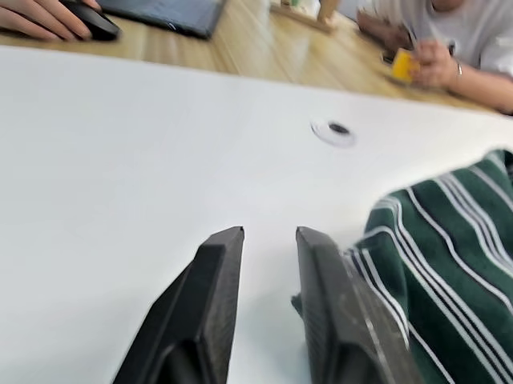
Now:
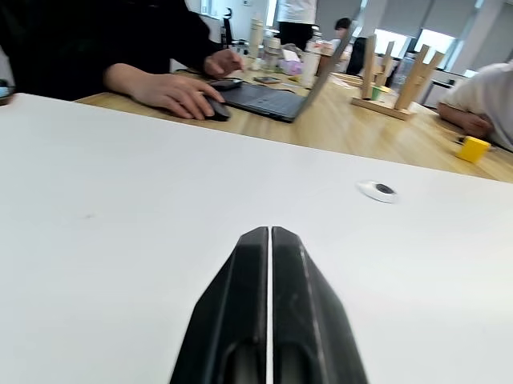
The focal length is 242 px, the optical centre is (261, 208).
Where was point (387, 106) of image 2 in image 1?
[310, 15]
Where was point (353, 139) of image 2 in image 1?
[286, 60]
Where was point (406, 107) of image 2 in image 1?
[329, 16]
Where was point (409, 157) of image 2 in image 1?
[344, 80]
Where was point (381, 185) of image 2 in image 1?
[331, 120]
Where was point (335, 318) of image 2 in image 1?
on the gripper
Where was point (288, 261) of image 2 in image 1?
on the gripper
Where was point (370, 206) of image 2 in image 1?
[328, 151]
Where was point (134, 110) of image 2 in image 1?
out of view
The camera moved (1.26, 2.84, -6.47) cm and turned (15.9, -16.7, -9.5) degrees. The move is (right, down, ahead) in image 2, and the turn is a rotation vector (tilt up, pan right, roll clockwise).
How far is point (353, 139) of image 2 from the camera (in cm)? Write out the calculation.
Same point in image 1: (286, 60)
Lens distortion: small
Without the rotation = (286, 60) rotated by (-15.9, 16.7, 9.5) degrees = (373, 144)
Disparity in x = 373 - 353 = 20 px
Pixels from centre = 373 - 261 = 112 px
Depth = (focal length × move right - pixels from centre × move ahead) / disparity = (242 × 1.26 - 112 × (-6.47)) / 20 = (304.92 - (-724.64)) / 20 = 1029.56 / 20 = 51.5 cm
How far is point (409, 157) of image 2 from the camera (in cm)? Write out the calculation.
Same point in image 1: (344, 80)
Lens distortion: small
Without the rotation = (344, 80) rotated by (-15.9, 16.7, 9.5) degrees = (438, 165)
Disparity in x = 438 - 409 = 29 px
Pixels from centre = 438 - 261 = 177 px
Depth = (focal length × move right - pixels from centre × move ahead) / disparity = (242 × 1.26 - 177 × (-6.47)) / 29 = (304.92 - (-1145.19)) / 29 = 1450.11 / 29 = 50.0 cm
